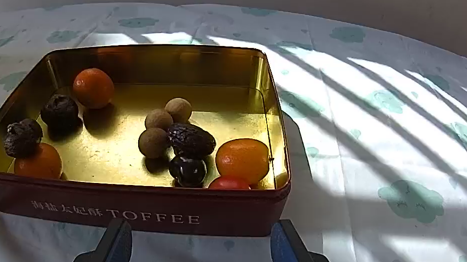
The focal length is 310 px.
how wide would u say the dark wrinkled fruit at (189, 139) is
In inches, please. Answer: 1.0 inches.
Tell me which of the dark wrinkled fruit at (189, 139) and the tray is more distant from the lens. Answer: The tray.
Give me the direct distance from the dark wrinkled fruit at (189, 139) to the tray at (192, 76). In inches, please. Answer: 4.4 inches.
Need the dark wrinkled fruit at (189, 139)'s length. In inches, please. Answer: 1.4 inches.
